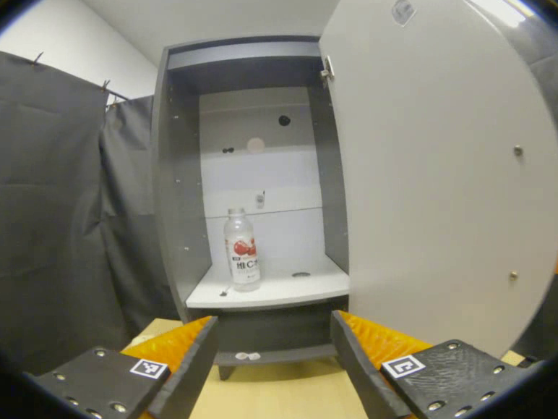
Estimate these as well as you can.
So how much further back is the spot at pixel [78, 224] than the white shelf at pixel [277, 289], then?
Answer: 330 mm
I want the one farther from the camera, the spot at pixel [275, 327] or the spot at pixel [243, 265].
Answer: the spot at pixel [275, 327]
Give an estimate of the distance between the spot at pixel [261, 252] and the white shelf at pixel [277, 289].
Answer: 271 mm
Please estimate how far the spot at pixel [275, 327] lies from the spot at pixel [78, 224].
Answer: 1215 mm
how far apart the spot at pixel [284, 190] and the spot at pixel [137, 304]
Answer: 1239 mm
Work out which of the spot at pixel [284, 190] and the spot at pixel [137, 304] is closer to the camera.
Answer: the spot at pixel [284, 190]
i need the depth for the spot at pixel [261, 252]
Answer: 878 mm
